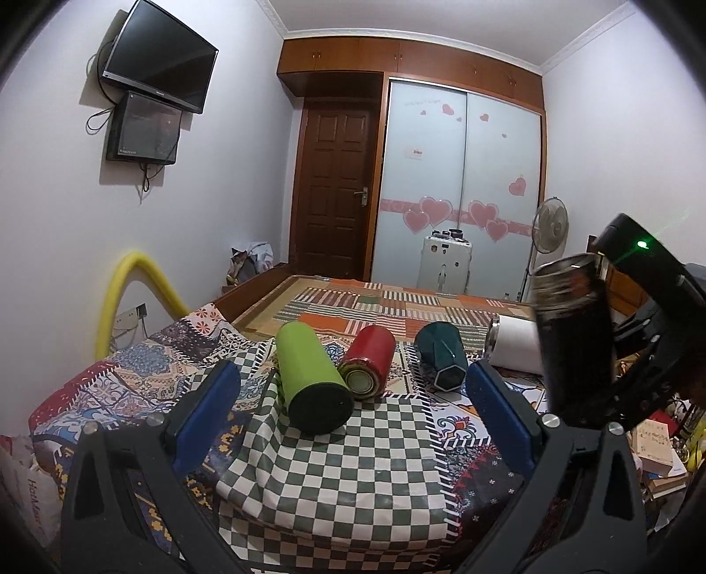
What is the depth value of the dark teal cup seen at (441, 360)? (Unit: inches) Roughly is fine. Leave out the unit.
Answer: 13
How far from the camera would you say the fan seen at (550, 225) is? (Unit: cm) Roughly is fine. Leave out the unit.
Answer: 153
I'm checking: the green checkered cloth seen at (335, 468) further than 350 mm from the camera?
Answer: no
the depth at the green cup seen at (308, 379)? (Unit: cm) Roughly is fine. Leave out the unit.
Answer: 24
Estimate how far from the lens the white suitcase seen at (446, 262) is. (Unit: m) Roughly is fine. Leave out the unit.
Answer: 1.86
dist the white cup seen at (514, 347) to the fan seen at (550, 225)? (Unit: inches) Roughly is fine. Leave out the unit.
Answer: 69
